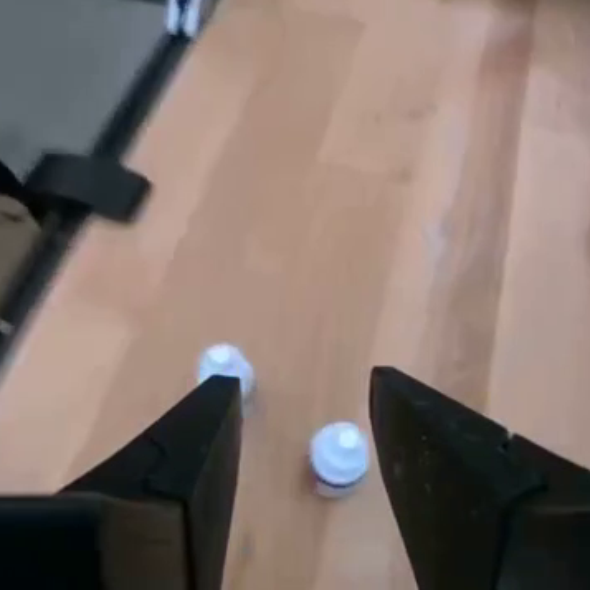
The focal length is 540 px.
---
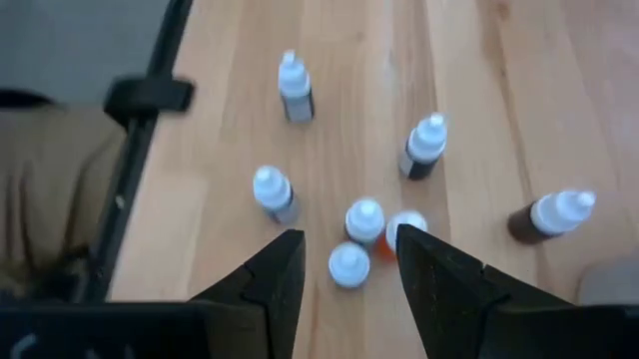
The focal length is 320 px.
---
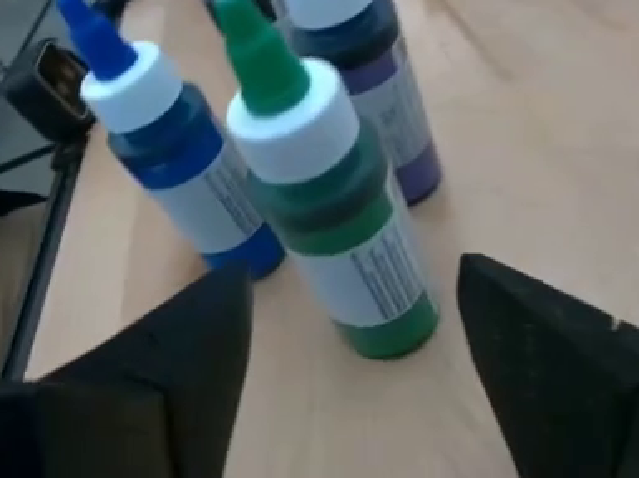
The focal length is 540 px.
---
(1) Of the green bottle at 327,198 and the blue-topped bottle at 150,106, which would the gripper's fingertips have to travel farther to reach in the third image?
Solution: The blue-topped bottle
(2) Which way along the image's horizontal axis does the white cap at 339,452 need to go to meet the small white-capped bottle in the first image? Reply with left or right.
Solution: Left
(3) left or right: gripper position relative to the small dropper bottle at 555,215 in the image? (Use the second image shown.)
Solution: Left
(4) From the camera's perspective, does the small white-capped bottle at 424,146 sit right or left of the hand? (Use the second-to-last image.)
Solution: Right
